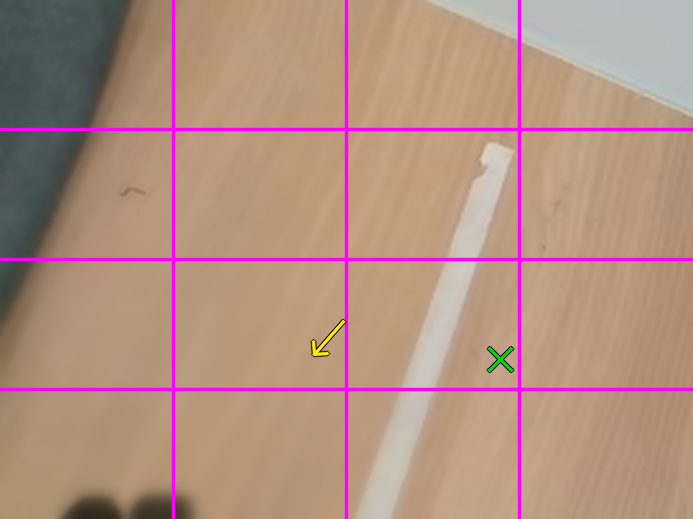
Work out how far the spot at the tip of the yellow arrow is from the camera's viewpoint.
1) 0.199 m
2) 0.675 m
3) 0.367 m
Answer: 3)
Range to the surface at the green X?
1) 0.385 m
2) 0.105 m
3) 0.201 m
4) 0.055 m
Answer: 1)
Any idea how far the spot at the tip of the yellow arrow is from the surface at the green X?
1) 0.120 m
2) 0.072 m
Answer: 2)
